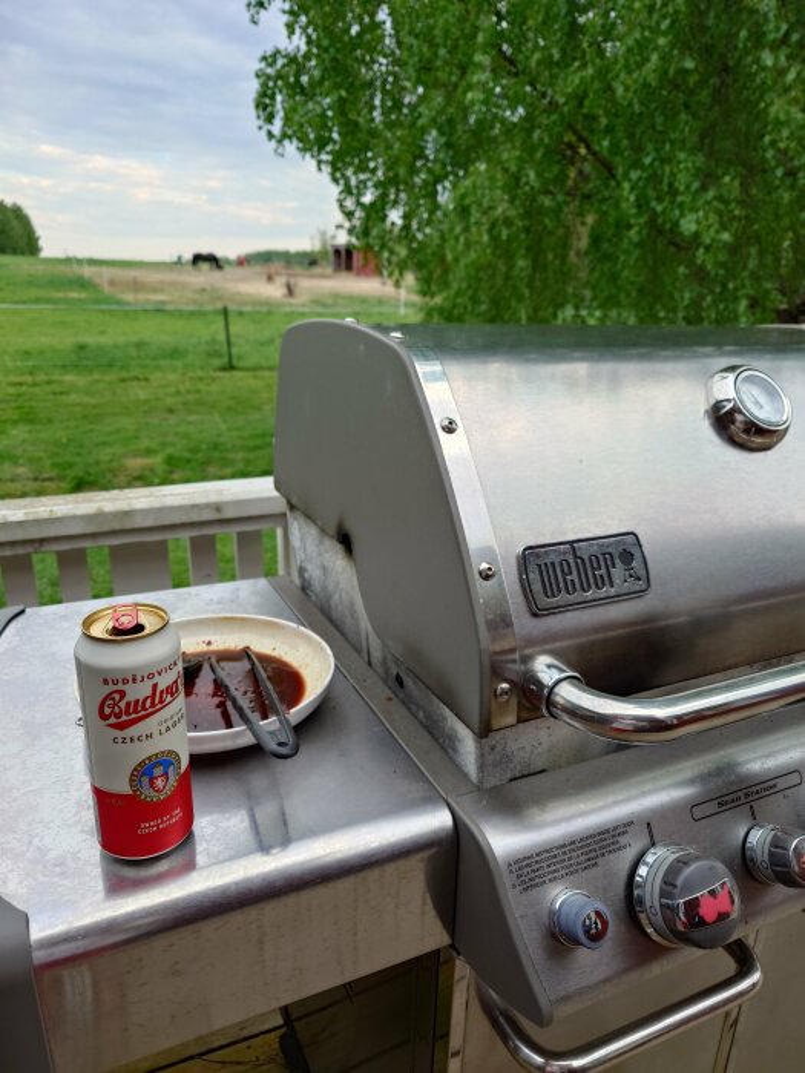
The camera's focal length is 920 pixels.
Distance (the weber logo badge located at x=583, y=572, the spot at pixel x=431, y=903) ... 0.285 m
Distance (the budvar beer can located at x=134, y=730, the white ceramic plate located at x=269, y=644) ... 0.309 m
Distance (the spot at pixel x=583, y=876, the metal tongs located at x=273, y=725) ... 0.271 m
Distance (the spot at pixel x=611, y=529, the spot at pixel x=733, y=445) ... 0.168 m
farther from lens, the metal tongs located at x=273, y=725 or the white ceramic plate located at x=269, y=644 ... the white ceramic plate
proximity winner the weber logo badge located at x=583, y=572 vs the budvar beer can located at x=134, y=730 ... the budvar beer can
